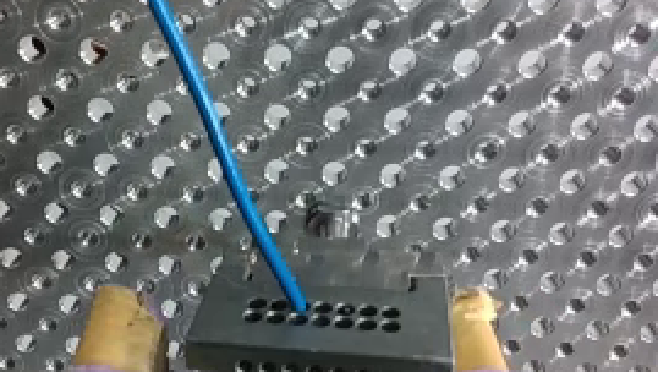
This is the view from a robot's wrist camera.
Report the depth value at point 590,62.
24.7 centimeters
Please tell me the depth of point 74,292 as seen from the camera.
28.7 centimeters
I'd like the distance from the camera to point 431,18.
24.1 centimeters
Give me the range from the camera to point 505,113.
25.5 centimeters
What's the depth of point 507,6 in this frame?
23.9 centimeters
Point 507,6 to point 302,204, how far?
9.6 centimeters
How much is the distance from point 74,292 to point 590,62?
20.7 centimeters
Report the depth value at point 289,194.
26.8 centimeters
